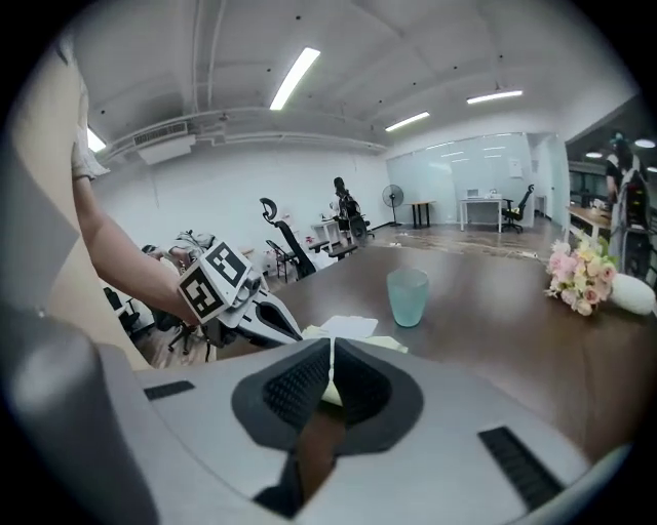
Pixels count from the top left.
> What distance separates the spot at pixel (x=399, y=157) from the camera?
4.3 m
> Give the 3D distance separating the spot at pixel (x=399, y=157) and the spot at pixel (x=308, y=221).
3.8 m
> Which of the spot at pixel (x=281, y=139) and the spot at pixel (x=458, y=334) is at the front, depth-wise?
the spot at pixel (x=458, y=334)
